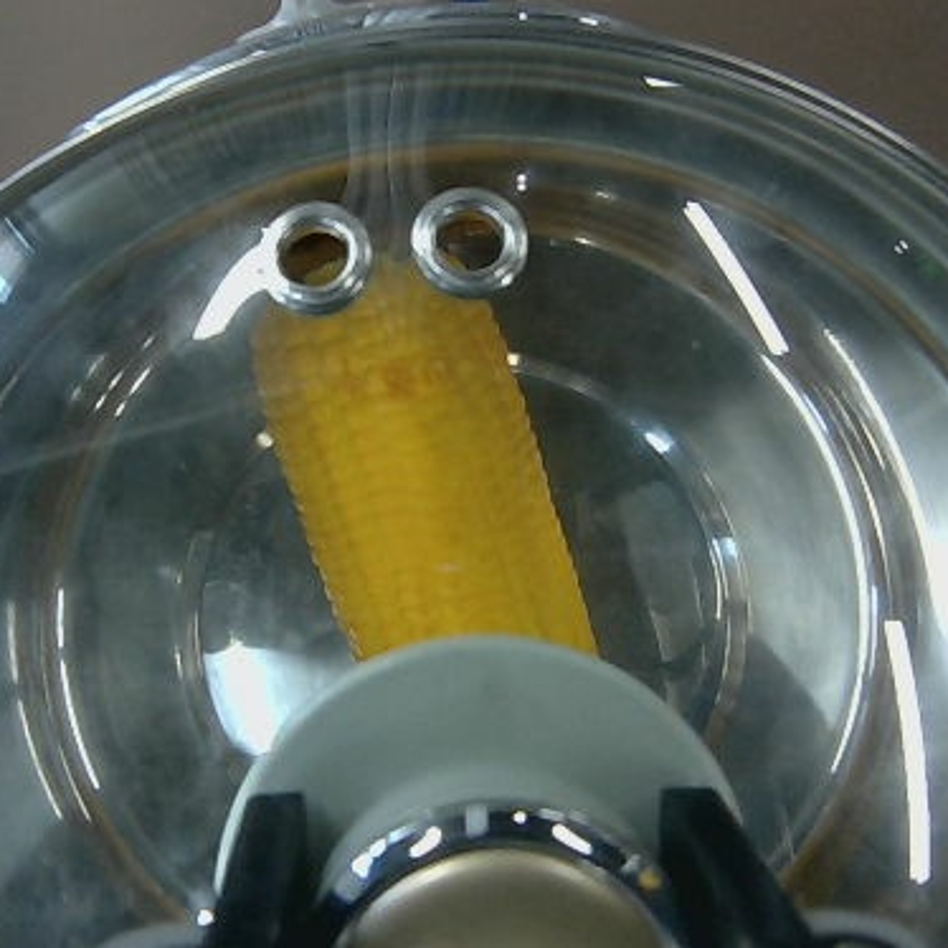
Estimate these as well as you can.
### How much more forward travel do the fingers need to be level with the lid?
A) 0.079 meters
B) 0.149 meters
A

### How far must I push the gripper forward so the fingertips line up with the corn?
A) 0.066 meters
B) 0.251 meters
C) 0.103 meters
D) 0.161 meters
A

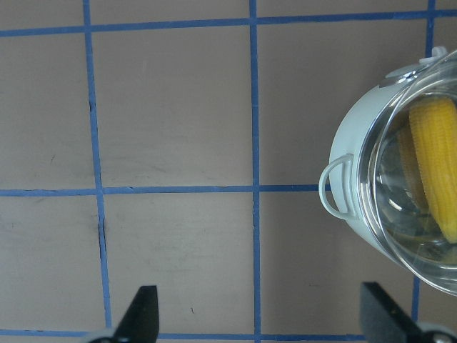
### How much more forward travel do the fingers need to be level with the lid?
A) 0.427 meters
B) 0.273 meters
B

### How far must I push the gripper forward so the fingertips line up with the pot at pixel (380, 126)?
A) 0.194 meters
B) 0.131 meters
A

